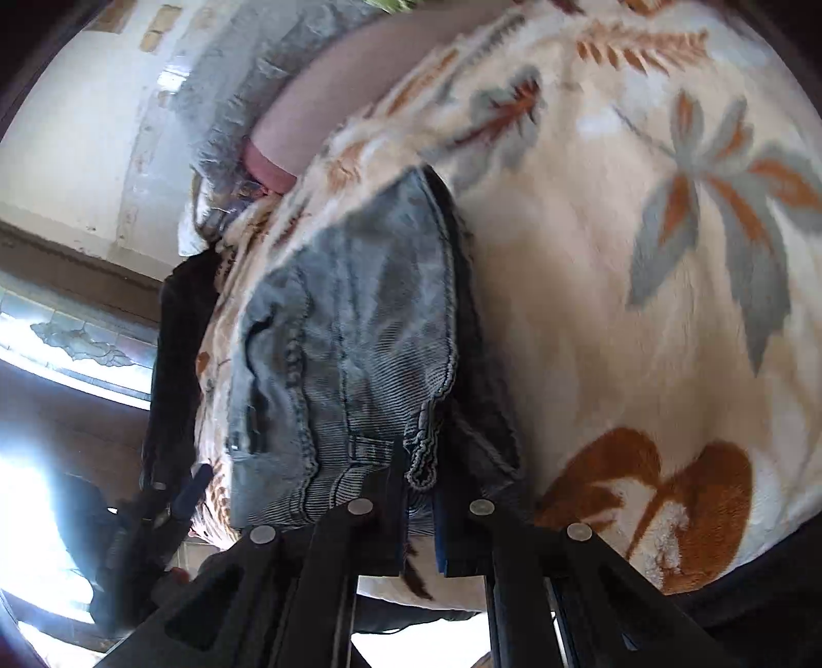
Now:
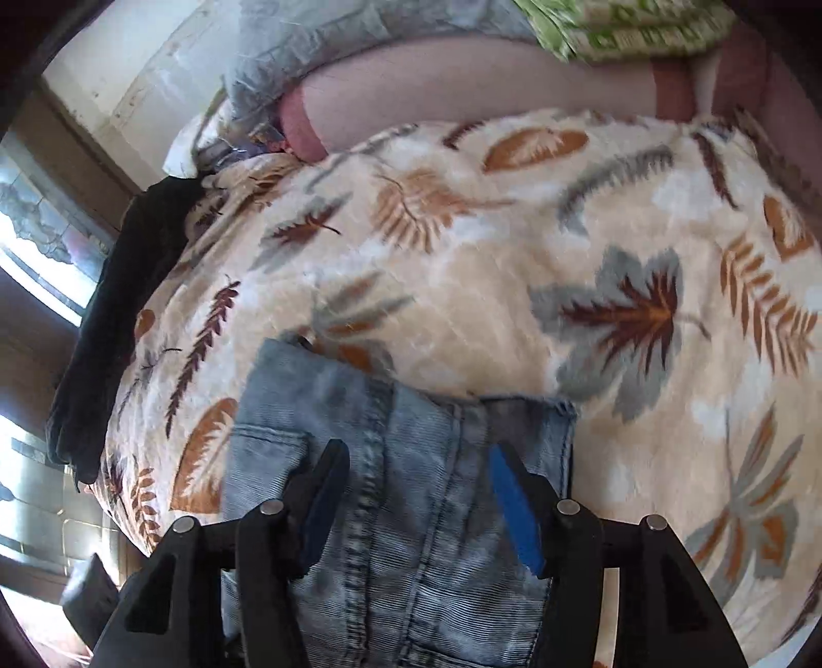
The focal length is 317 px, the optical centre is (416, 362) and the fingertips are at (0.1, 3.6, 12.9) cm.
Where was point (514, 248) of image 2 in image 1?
[403, 139]
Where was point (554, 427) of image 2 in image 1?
[409, 181]
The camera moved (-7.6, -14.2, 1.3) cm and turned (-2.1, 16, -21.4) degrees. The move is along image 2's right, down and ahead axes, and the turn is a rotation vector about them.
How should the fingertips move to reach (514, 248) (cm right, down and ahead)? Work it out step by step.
Same point in image 1: (403, 139)
Lens distortion: too large to triangulate
Depth ≈ 22.7 cm
Right of the camera ≈ 7.6 cm
Down from the camera ≈ -8.9 cm
From the fingertips = (right, down, depth) − fingertips = (7.6, -8.9, 22.7) − (0.1, 3.6, 12.9) = (7.5, -12.5, 9.8) cm
Would closing now pinch that exact spot? no
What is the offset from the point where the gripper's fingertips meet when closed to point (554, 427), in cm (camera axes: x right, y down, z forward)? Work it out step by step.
Same point in image 1: (409, 181)
Lens distortion: too large to triangulate
Depth ≈ 14.7 cm
Right of the camera ≈ 6.9 cm
Down from the camera ≈ 3.2 cm
From the fingertips = (right, down, depth) − fingertips = (6.9, 3.2, 14.7) − (0.1, 3.6, 12.9) = (6.8, -0.4, 1.8) cm
Would closing now pinch that exact spot? no
